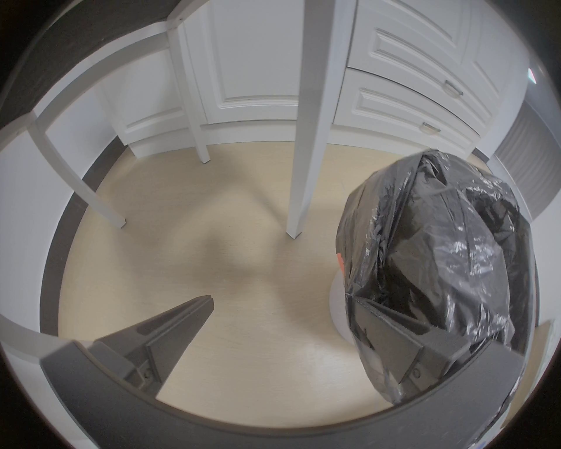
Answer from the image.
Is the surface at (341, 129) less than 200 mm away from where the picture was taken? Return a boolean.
false

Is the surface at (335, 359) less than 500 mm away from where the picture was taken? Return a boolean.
true

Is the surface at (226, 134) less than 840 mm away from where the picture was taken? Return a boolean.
true

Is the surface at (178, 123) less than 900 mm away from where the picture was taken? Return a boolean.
true

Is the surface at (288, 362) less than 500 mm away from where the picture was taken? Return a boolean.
true

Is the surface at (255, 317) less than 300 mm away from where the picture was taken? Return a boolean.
true

